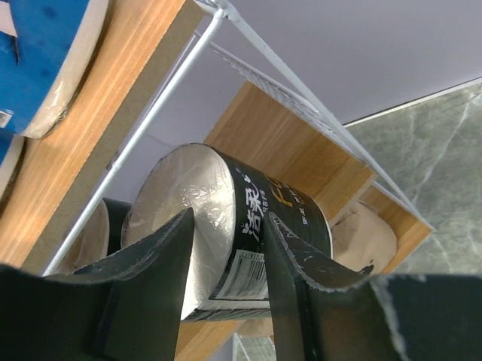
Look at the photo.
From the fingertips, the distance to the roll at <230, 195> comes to 2.0 centimeters.
